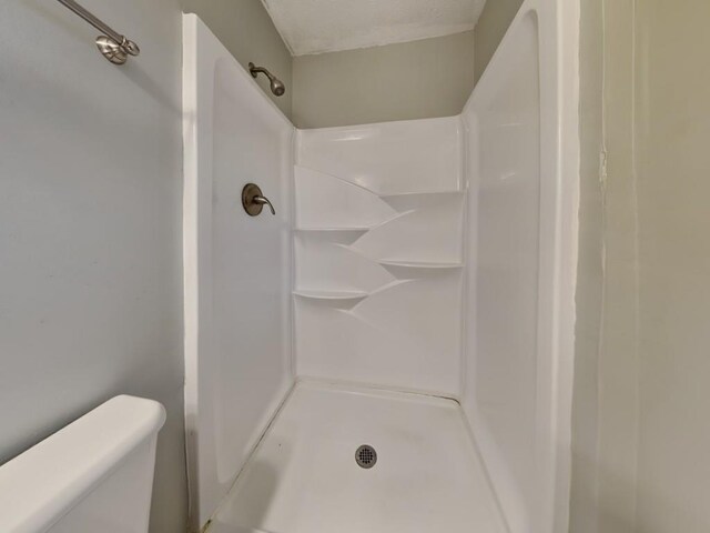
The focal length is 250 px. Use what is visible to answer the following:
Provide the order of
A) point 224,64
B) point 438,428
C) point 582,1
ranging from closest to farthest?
point 582,1 → point 224,64 → point 438,428

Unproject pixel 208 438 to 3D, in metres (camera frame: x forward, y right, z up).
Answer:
(0.73, -0.42, -0.49)

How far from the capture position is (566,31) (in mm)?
518

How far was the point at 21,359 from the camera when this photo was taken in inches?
15.4

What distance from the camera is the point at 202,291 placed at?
2.32ft

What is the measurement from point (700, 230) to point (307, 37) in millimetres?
1716

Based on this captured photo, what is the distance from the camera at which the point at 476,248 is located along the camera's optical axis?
112cm

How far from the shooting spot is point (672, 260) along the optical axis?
0.39 meters

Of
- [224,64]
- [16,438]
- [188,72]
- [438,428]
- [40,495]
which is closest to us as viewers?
[40,495]

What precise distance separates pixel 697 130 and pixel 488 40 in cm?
113

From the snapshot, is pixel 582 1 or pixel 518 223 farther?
pixel 518 223

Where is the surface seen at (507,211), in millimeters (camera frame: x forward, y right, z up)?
(815, 489, 176)

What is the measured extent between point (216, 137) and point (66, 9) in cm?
37

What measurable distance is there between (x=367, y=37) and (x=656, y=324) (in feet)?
5.50

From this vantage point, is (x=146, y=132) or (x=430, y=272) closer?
(x=146, y=132)

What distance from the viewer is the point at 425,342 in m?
1.30

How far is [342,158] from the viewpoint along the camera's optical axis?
135 centimetres

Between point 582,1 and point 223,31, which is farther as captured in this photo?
point 223,31

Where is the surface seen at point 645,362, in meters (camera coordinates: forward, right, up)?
(0.43, 0.49, -0.16)

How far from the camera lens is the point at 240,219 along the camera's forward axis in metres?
0.94

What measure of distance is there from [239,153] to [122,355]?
729 millimetres

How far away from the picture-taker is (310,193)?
4.49 ft

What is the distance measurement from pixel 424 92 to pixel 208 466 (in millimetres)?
1835
